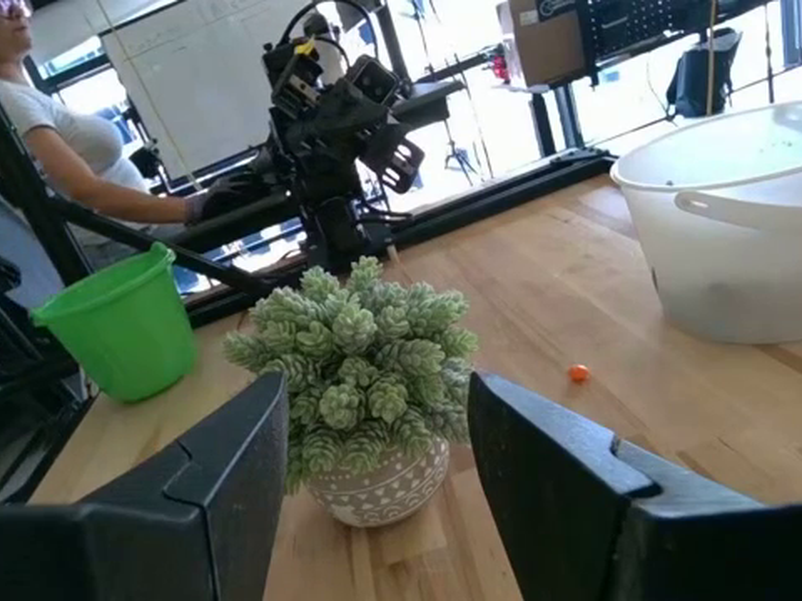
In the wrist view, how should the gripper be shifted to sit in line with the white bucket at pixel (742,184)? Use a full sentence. The end effector points straight at the white bucket at pixel (742,184) after shifting 20.9 cm to the right and 1.3 cm up.
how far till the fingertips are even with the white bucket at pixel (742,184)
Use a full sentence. Measured along the approach axis, the fingertips are short of the white bucket at pixel (742,184) by 19.8 cm.
